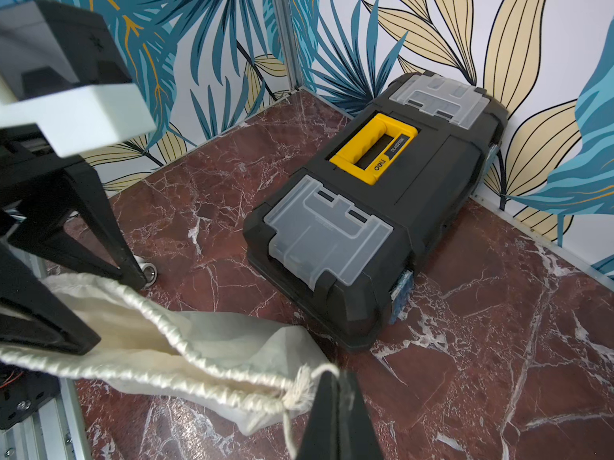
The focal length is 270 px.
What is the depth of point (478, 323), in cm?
41.4
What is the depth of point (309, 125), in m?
0.697
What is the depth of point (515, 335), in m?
0.401
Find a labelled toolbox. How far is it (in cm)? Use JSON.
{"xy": [344, 234], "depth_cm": 29.5}
